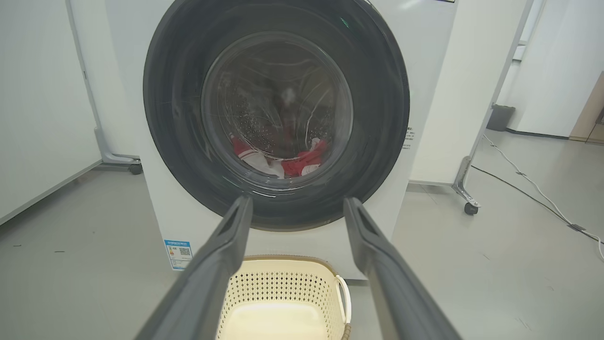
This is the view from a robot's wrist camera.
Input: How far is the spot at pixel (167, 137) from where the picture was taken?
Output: Looking through the camera, the spot at pixel (167, 137) is about 0.434 m away.
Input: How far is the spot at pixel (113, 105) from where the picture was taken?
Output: Looking through the camera, the spot at pixel (113, 105) is about 1.024 m away.
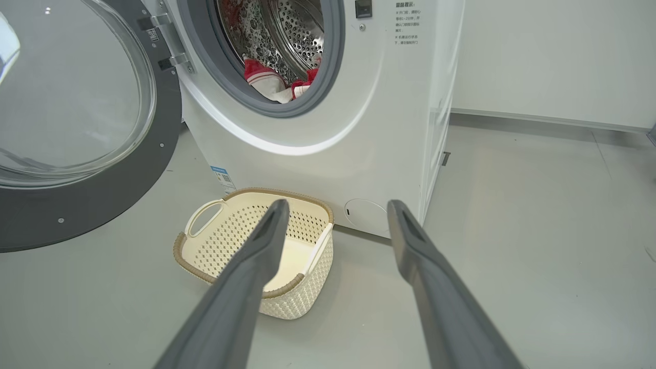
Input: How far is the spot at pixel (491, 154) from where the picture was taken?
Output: Looking through the camera, the spot at pixel (491, 154) is about 0.842 m away.
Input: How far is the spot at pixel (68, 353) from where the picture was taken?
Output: Looking through the camera, the spot at pixel (68, 353) is about 0.513 m away.
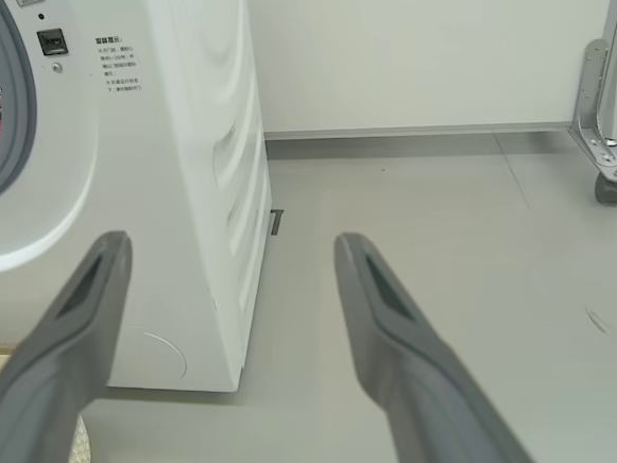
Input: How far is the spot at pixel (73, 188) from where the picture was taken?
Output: Looking through the camera, the spot at pixel (73, 188) is about 0.491 m away.
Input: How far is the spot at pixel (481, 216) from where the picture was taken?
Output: Looking through the camera, the spot at pixel (481, 216) is about 1.011 m away.
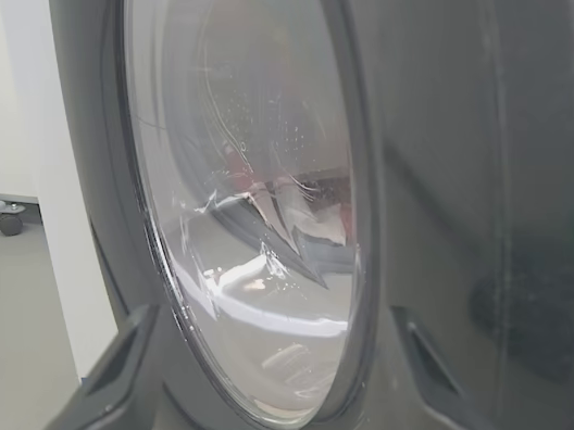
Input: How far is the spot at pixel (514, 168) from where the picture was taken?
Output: Looking through the camera, the spot at pixel (514, 168) is about 0.084 m away.
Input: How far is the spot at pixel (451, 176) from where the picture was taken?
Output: Looking through the camera, the spot at pixel (451, 176) is about 0.095 m away.
